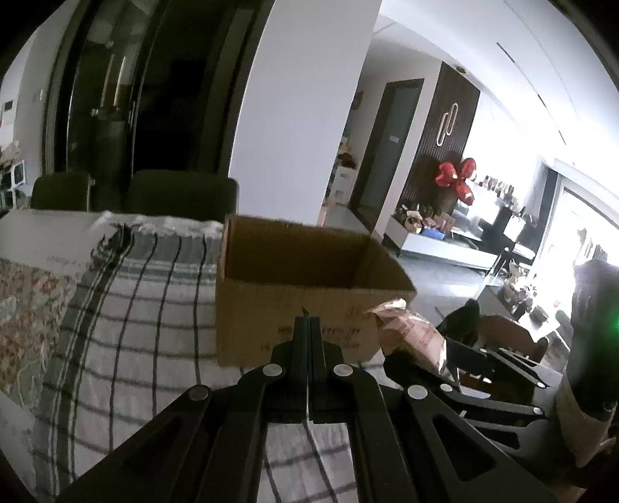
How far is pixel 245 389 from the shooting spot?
69 millimetres

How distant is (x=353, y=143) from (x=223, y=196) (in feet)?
11.536

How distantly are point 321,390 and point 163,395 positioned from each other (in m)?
0.252

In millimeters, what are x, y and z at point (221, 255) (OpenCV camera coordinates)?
(-85, -7, 227)

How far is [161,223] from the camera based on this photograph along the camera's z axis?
53.2cm

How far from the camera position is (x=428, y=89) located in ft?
5.869

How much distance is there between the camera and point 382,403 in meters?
0.061

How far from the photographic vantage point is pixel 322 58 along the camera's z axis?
3.078ft

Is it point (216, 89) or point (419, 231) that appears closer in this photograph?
point (216, 89)

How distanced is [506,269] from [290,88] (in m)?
3.952

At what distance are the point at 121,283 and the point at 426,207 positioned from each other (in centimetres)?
272.6

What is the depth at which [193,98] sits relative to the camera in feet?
3.536

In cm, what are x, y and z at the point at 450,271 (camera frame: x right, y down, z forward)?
(185.4, 10.7, 268.1)

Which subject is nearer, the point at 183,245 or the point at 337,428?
the point at 337,428

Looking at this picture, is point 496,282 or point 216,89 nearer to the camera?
point 216,89

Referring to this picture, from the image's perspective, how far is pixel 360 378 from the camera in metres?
0.075

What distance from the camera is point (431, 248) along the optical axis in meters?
2.293

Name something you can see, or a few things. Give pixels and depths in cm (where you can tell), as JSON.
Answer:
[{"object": "floral cloth", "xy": [23, 309]}, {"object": "packet", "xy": [414, 334], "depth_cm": 13.5}, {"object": "box", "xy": [302, 293], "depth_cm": 22.2}]
